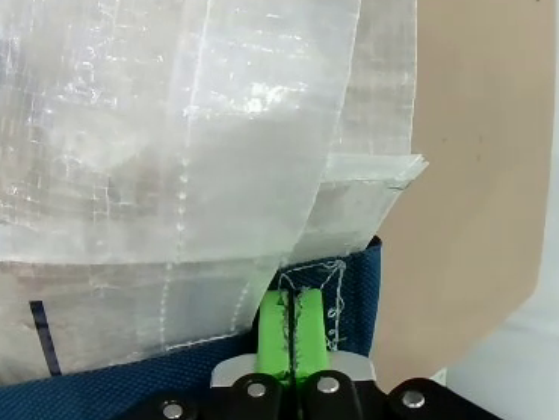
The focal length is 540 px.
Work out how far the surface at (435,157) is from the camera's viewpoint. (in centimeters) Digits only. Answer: 52.6
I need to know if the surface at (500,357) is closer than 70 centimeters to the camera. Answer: no
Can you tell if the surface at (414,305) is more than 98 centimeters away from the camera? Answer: no
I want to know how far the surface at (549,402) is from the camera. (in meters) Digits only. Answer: 1.350
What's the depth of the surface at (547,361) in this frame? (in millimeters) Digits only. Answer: 1339
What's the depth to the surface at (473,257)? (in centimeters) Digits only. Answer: 62.4
